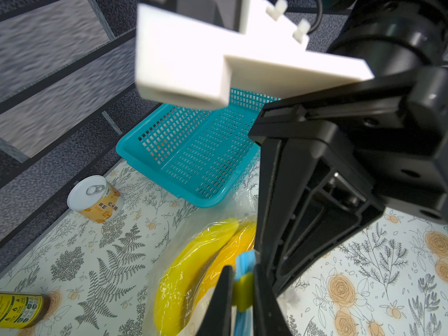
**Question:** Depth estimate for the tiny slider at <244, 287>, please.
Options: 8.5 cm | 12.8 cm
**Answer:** 8.5 cm

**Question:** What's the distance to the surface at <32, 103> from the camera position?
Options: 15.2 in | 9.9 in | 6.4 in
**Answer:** 15.2 in

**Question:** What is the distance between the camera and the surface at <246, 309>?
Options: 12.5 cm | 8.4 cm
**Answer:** 8.4 cm

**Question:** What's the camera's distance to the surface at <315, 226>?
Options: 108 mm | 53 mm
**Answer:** 108 mm

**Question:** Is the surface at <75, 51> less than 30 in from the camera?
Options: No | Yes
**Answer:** Yes

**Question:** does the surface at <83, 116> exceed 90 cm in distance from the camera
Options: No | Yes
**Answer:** No

